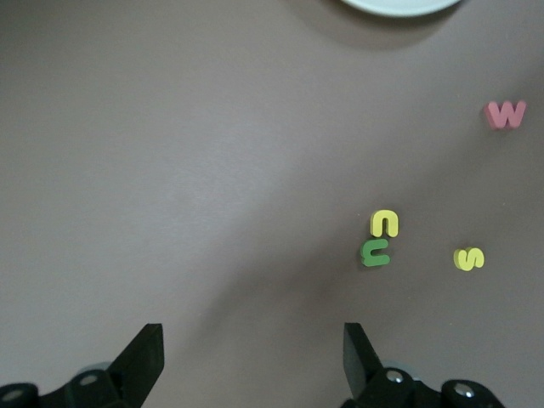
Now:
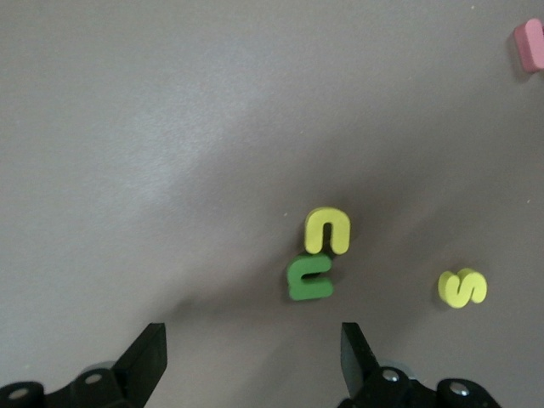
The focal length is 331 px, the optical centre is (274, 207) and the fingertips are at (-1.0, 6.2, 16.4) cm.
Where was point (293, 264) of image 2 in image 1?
[365, 244]
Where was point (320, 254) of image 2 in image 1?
[381, 237]
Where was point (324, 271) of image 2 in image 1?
[384, 248]
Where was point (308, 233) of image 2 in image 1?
[373, 224]
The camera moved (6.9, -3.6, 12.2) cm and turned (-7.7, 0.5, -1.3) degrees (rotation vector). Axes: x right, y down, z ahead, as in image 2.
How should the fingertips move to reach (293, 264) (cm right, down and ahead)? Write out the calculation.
Match in image 1: (365, 244)
Lens distortion: small
Without the rotation = (365, 244) rotated by (7.7, -0.5, 1.3) degrees = (361, 201)
Disparity in x = 361 − 293 = 68 px
Pixels from centre = 361 − 274 = 87 px
Depth = (focal length × move right − pixels from centre × move ahead) ÷ disparity = (331 × 6.9 − 87 × 12.2) ÷ 68 = (2283.9 − 1061.4) ÷ 68 = 1222.5 ÷ 68 = 18.0 cm
Right of the camera = (x − centre x) × depth ÷ focal length = (293 − 274) × 18.0 ÷ 331 = 1.0 cm
Down from the camera = (y − centre y) × depth ÷ focal length = (264 − 207) × 18.0 ÷ 331 = 3.1 cm
Offset = (right, down, depth) − fingertips = (1.0, 3.1, 18.0) − (-1.0, 6.2, 16.4) = (2.0, -3.1, 1.6) cm
Would closing now pinch that exact spot? no
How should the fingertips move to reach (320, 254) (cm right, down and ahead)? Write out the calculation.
Match in image 1: (381, 237)
Lens distortion: small
Without the rotation = (381, 237) rotated by (7.7, -0.5, 1.3) degrees = (377, 195)
Disparity in y = 195 − 254 = -59 px
Pixels from centre = 195 − 207 = -12 px
Depth = (focal length × move down − pixels from centre × move ahead) ÷ disparity = (331 × (-3.6) − (-12) × 12.2) ÷ (-59) = (-1191.6 − (-146.4)) ÷ (-59) = -1045.2 ÷ (-59) = 17.7 cm
Right of the camera = (x − centre x) × depth ÷ focal length = (320 − 274) × 17.7 ÷ 331 = 2.5 cm
Down from the camera = (y − centre y) × depth ÷ focal length = (254 − 207) × 17.7 ÷ 331 = 2.5 cm
Offset = (right, down, depth) − fingertips = (2.5, 2.5, 17.7) − (-1.0, 6.2, 16.4) = (3.5, -3.7, 1.3) cm
Would closing now pinch that exact spot? no
